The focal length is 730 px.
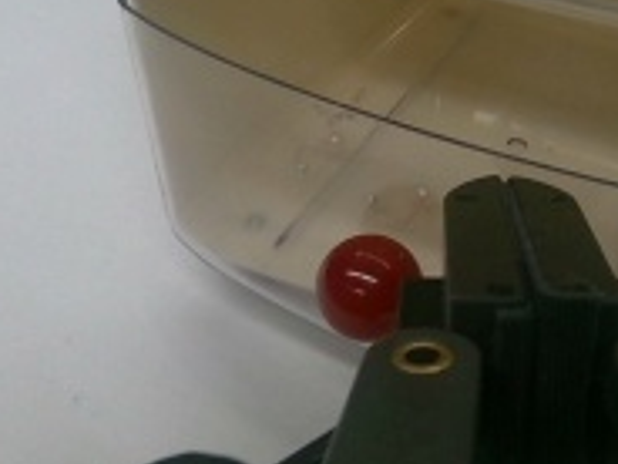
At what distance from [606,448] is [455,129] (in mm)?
151

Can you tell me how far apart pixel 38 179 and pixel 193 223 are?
74 mm

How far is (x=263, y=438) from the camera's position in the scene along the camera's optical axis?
6.39 inches

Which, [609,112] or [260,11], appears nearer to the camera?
[260,11]

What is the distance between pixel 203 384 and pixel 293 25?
0.299 ft

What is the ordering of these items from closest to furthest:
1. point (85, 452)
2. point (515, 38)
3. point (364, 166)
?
point (85, 452) < point (364, 166) < point (515, 38)

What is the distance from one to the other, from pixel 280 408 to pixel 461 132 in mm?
94

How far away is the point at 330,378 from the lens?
0.565ft

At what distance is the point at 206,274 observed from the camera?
0.646 ft

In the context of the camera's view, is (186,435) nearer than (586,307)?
No

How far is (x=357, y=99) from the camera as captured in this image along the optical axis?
22.0 centimetres

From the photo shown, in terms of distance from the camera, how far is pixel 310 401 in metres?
0.168

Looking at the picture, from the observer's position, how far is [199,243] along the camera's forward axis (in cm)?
17.2

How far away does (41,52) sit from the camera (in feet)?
0.906

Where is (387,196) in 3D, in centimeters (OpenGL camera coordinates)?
(2.1, 0.9, -18.6)

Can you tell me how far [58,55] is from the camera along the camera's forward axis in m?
0.275

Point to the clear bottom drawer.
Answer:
(471,105)

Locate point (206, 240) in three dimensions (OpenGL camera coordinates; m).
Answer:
(-0.022, -0.002, -0.173)
